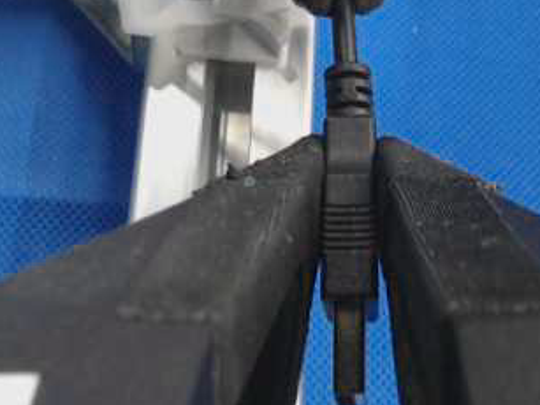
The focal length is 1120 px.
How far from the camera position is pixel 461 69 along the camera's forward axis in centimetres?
23.4

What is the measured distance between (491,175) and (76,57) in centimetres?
8.7

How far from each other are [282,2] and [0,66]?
6.4 cm

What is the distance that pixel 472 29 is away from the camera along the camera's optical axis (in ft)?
0.782

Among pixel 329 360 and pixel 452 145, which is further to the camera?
pixel 452 145

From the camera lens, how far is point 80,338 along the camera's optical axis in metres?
0.074

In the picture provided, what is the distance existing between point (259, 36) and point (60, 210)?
5.2cm

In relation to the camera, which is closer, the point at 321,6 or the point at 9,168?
the point at 321,6

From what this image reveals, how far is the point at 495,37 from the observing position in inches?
9.37

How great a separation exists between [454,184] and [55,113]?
0.118 m

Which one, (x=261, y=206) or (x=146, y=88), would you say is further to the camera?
(x=146, y=88)

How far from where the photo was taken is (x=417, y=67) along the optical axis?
0.234 metres

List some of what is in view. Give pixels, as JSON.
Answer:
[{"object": "wire", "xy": [349, 219]}]

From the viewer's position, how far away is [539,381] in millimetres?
69

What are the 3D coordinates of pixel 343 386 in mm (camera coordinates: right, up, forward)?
(10, -25, 151)

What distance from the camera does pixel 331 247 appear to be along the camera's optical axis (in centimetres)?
15.0

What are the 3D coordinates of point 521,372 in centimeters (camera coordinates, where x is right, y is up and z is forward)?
(1.6, -1.1, 6.9)

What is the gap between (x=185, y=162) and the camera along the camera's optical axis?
0.196m
